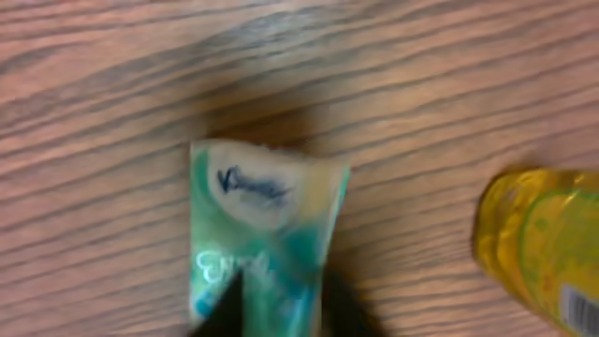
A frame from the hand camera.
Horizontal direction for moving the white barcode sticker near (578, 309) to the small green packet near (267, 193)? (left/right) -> left
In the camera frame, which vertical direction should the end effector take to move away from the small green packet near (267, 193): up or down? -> down
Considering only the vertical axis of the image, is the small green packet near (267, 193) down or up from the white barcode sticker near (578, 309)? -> up
